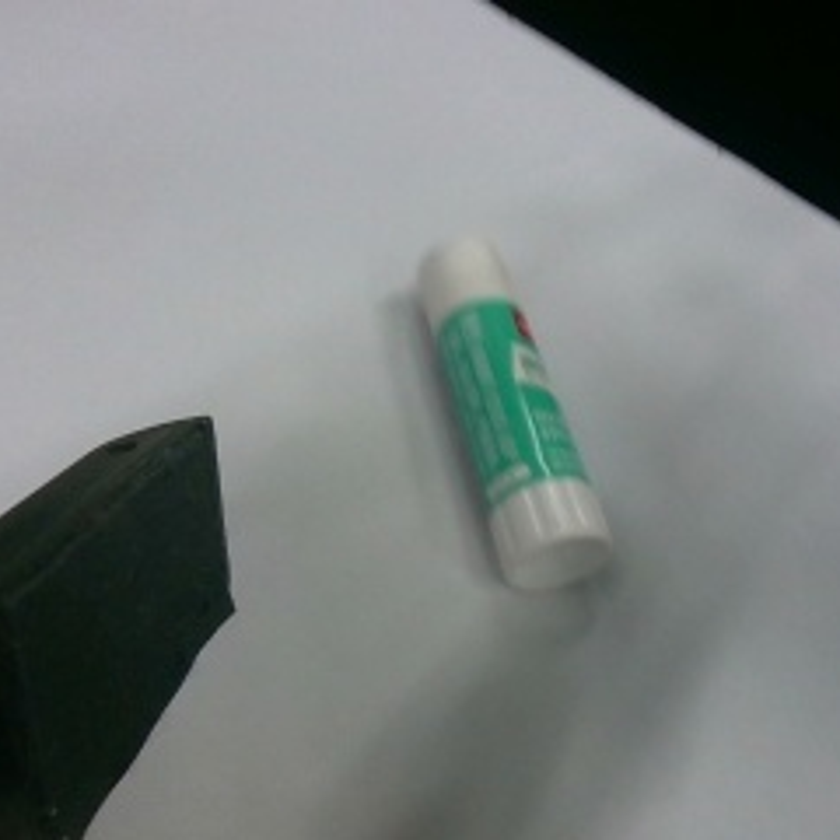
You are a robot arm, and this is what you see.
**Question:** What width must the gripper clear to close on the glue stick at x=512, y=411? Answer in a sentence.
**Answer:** For the glue stick at x=512, y=411, the width is 0.026 meters.

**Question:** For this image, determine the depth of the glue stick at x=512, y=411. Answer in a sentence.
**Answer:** The glue stick at x=512, y=411 is at a depth of 0.175 meters.

